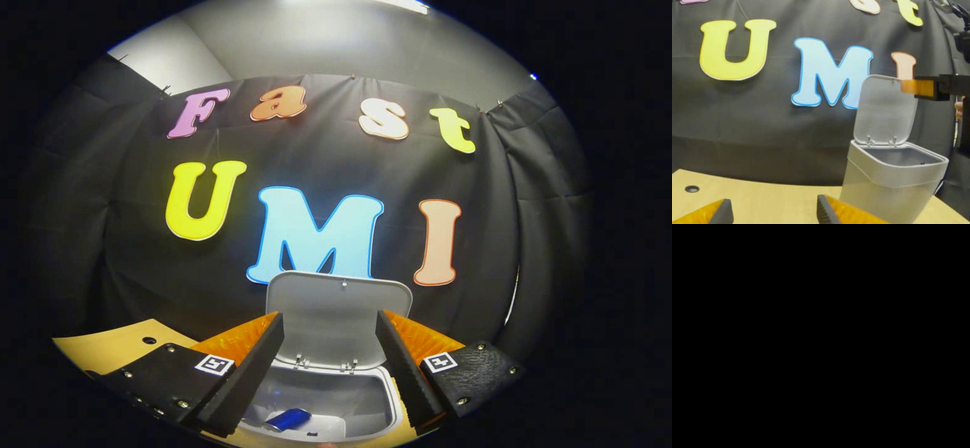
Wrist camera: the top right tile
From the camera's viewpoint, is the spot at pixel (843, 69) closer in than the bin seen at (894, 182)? No.
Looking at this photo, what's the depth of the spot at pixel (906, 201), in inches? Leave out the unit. 12.7
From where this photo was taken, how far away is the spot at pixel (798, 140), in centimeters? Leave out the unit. 74.7
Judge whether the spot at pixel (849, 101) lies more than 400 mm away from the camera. Yes.
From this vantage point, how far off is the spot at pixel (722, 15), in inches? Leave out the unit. 24.4
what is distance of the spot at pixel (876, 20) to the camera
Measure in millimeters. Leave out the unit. 798
